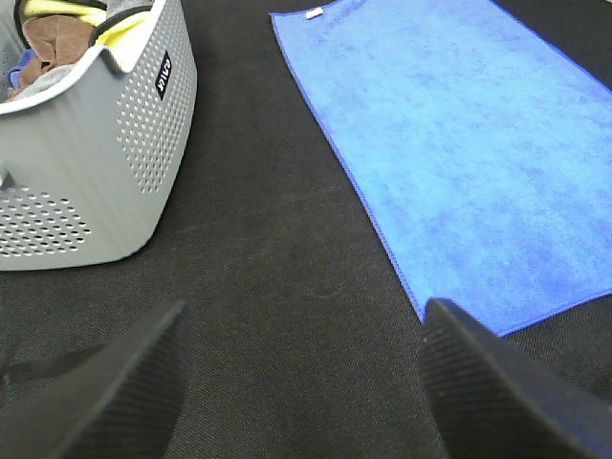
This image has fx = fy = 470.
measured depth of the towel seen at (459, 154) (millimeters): 508
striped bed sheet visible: NO
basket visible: YES
